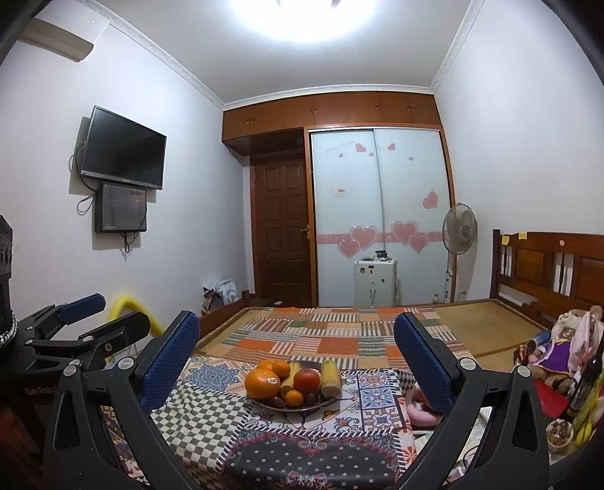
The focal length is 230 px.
Which is at less depth: pixel <172, 275> or pixel <244, 390>?
Pixel <244, 390>.
The plate at <325, 403> and pixel <206, 143>: distance (m)?
Around 2.56 m.
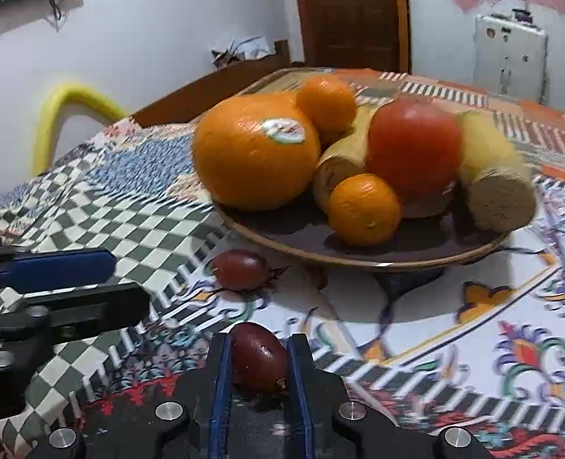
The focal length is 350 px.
The red apple at <414, 150> and the dark plate at <378, 257>: distance (m)?
Around 0.05 m.
